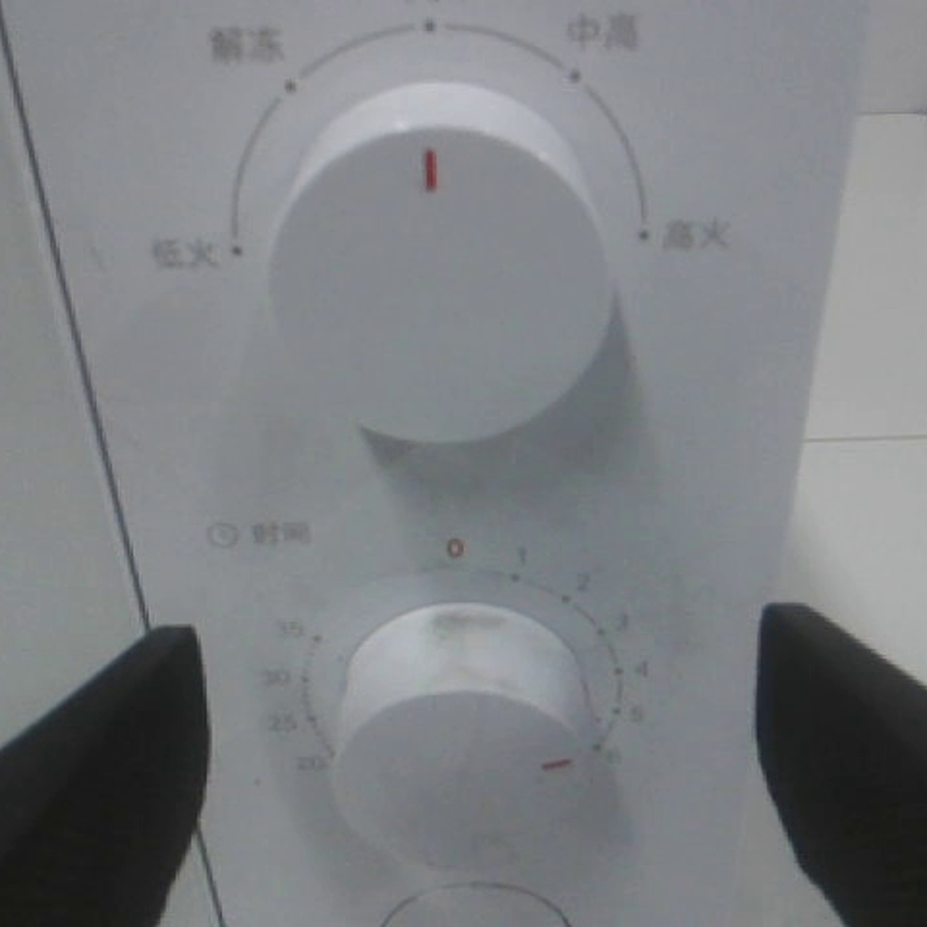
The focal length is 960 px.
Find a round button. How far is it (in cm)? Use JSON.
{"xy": [441, 288], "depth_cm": 10.1}
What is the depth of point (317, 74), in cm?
10.7
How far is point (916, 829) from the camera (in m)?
0.09
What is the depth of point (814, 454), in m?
0.42
